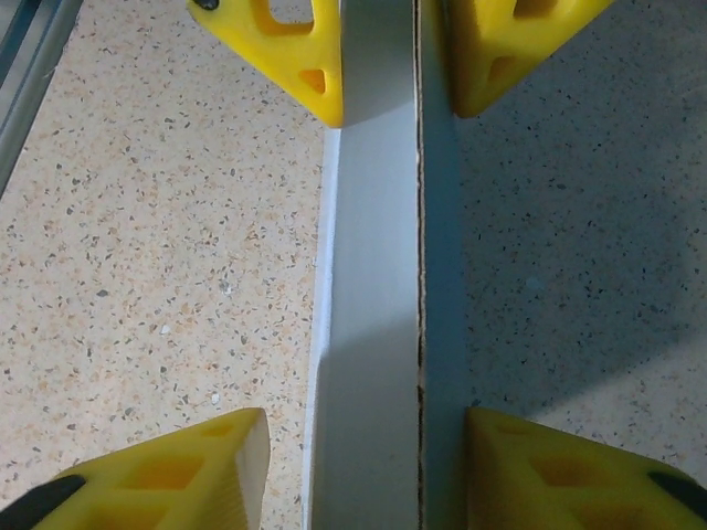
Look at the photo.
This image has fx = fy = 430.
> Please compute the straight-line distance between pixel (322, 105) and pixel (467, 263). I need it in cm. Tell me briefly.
I get 16.2 centimetres.
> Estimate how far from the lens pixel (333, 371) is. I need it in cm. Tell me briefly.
7.9 centimetres.
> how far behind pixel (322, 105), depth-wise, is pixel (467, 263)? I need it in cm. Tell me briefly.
Roughly 14.4 centimetres.
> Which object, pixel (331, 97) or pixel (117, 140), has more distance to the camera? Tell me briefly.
Pixel (117, 140), I'd say.
